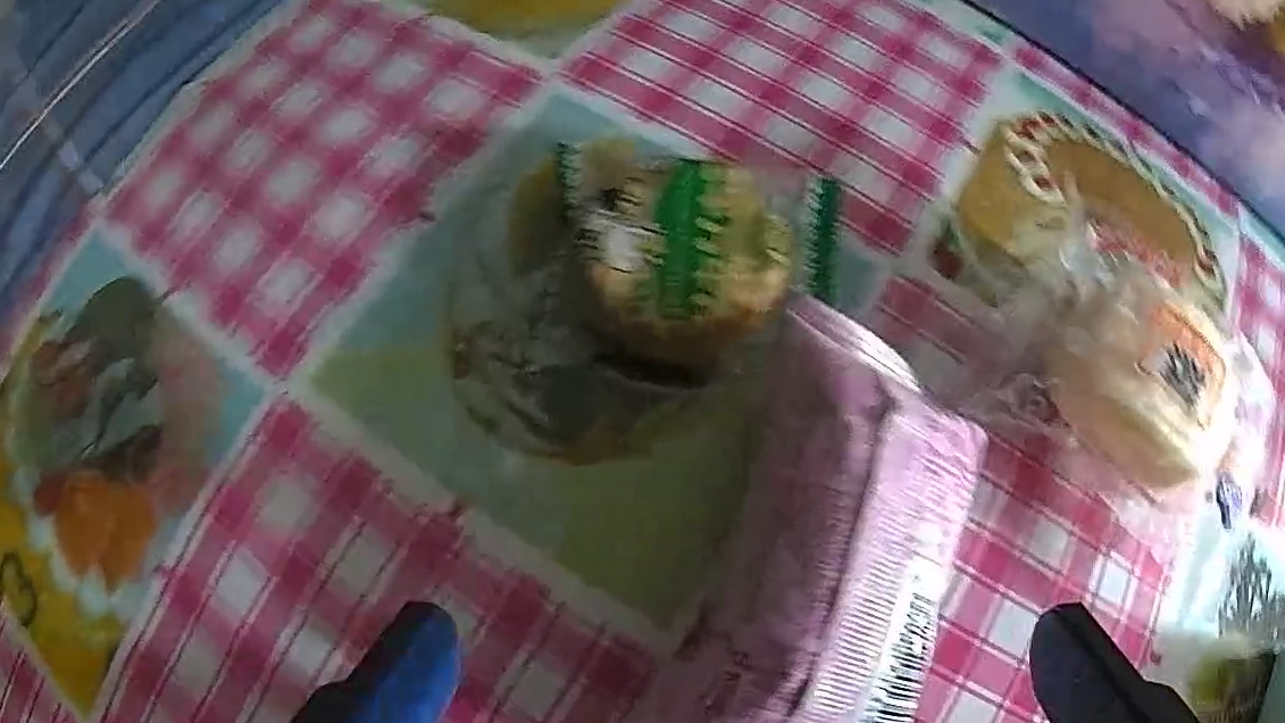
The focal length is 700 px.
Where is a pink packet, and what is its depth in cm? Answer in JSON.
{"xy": [790, 690], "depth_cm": 12.0}
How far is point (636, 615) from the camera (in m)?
0.16
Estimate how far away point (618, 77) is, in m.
0.20
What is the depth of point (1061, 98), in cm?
23.7
